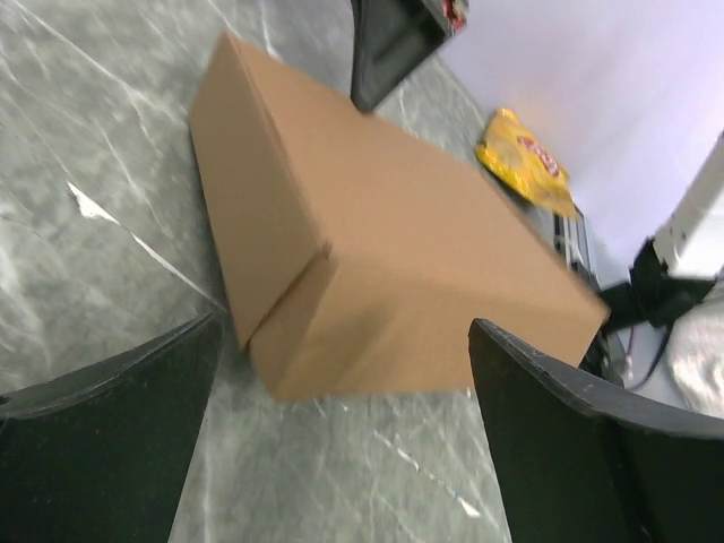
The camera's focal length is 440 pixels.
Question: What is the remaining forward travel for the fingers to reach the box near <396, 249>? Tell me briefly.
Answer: I'd say 0.044 meters.

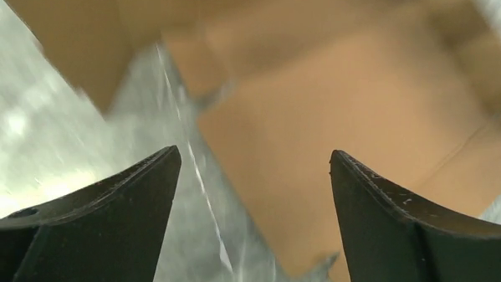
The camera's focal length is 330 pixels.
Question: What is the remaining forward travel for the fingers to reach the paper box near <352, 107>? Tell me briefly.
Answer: I'd say 0.145 meters.

